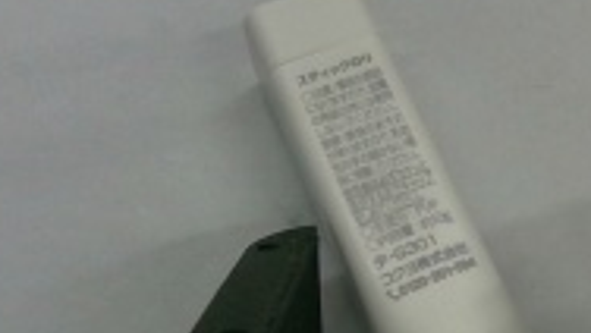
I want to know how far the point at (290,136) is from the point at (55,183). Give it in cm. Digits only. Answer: 4.3
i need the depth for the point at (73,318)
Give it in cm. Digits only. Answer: 11.3
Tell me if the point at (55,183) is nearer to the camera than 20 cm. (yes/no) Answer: Yes
